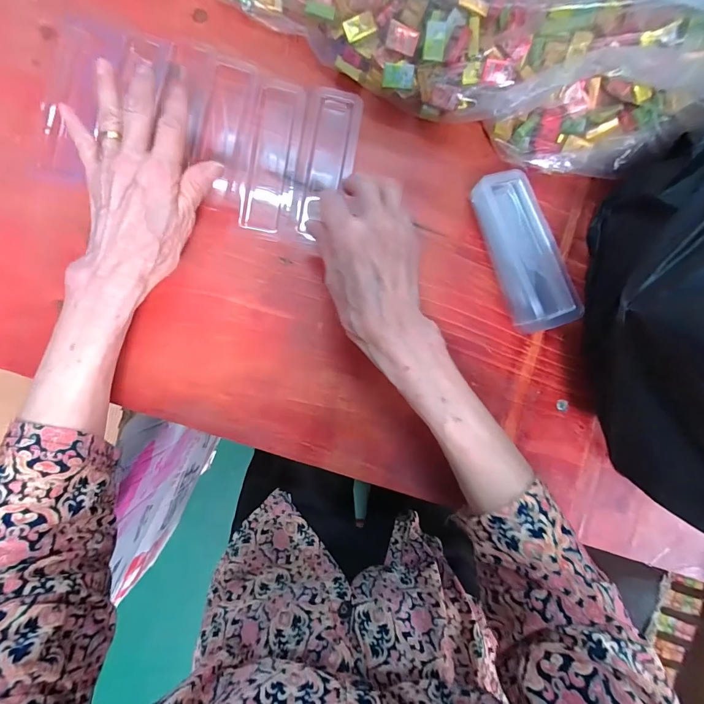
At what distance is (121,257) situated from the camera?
10.21 inches

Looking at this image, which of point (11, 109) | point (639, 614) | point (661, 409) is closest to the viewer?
point (661, 409)

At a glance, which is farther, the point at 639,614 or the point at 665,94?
the point at 639,614

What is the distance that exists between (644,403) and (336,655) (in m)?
0.309

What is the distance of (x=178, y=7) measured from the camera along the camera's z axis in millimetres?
319

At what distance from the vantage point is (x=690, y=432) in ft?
0.694

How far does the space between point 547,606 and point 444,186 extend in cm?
32.8

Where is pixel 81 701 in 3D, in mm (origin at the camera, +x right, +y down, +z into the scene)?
(-157, 203, 211)

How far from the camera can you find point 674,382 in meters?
0.208

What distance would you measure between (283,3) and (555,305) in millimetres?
354

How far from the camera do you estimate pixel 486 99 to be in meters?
0.300

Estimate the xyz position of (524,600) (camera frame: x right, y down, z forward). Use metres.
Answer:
(0.115, 0.165, 0.242)

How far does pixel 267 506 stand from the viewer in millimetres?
432

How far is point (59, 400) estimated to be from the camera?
24.5 centimetres

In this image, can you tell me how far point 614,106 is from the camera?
1.049 ft

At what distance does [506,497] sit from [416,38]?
0.365m

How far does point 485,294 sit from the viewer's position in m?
0.333

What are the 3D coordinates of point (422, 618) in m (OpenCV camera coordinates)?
(0.068, 0.260, 0.354)

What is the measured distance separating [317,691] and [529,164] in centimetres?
44.8

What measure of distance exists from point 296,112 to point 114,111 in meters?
0.141

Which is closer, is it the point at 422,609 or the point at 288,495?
the point at 422,609

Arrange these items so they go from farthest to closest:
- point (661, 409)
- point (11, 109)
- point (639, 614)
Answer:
point (639, 614), point (11, 109), point (661, 409)
